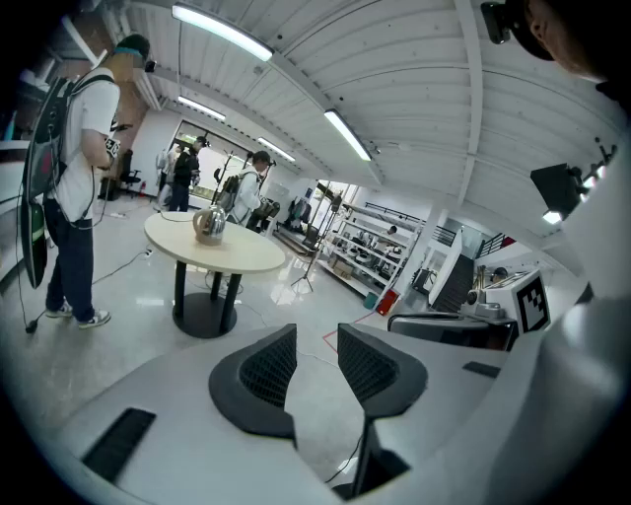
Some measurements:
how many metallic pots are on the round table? there's just one.
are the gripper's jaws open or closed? they're open, with a gap between them.
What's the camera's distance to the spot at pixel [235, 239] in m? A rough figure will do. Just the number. 1.0
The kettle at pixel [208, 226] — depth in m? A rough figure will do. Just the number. 0.7
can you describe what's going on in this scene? it's a bright indoor workspace with a white ceiling, strip lights and a shiny pale floor, seen through a fisheye lens with black gripper jaws at the bottom. a few people are standing around, some with packs on their backs, and there's a round table with a metallic pot on it. shelves full of stuff and other equipment are further back and to the right.
